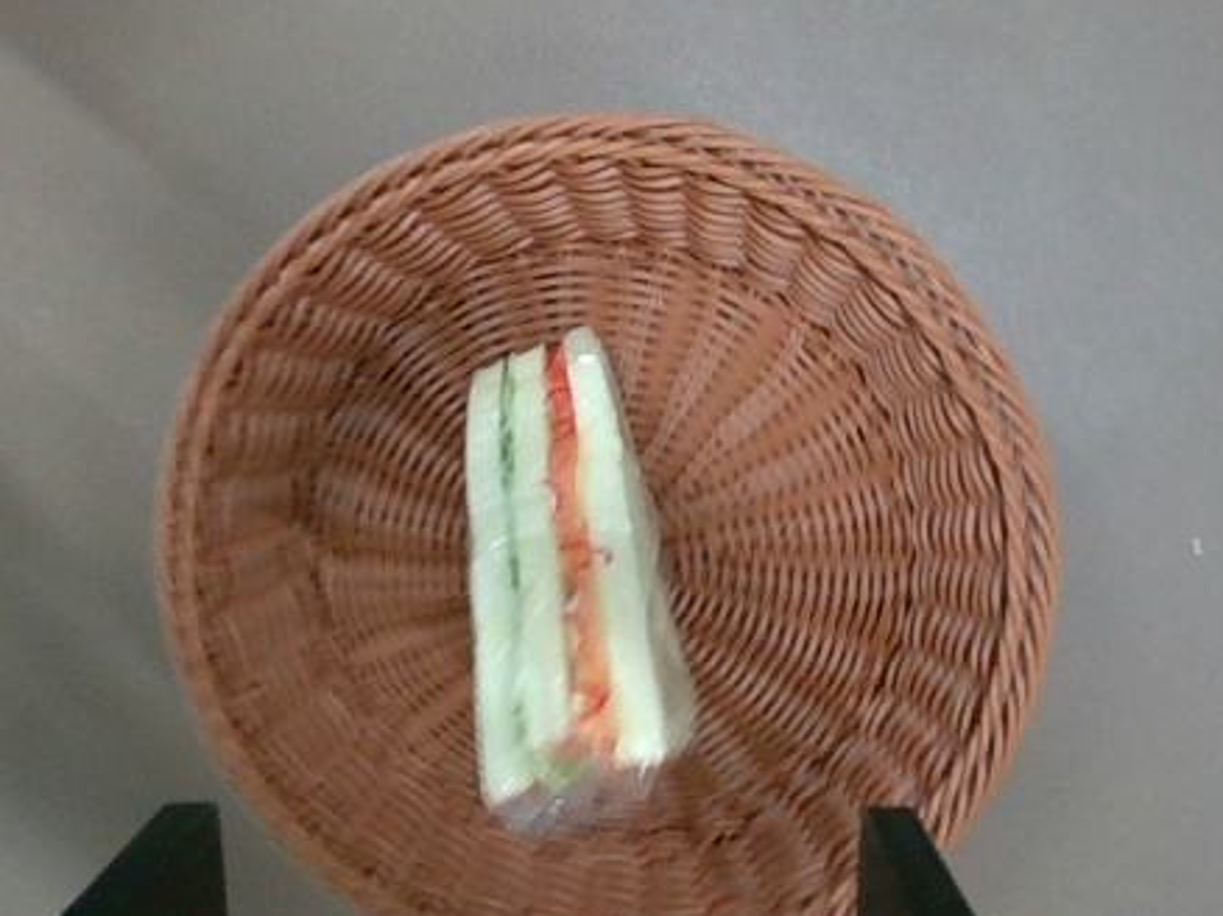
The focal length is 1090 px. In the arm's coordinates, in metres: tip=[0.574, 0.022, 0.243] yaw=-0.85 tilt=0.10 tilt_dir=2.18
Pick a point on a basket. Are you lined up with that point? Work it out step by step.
Basket: at (903, 490)
Where the gripper would land: (634, 578)
Offset right in the picture: about 0.086 m
Offset up in the picture: about 0.013 m
Picture right, in the arm's axes = (cos(yaw), sin(yaw)) = (cos(-0.85), sin(-0.85)) = (0.660, -0.751)
Picture up, in the arm's axes = (-sin(yaw), cos(yaw)) = (0.751, 0.660)
Move = offset right * picture right + offset up * picture up = 0.086 * (0.660, -0.751) + 0.013 * (0.751, 0.660) = (0.067, -0.056) m
Goal = tip + move = (0.574, 0.022) + (0.067, -0.056) = (0.641, -0.034) m
Length of the move = sqrt(0.067^2 + (-0.056)^2) = 0.087 m
Lined up (within 0.02 m)? 0.087 >= 0.02, so no
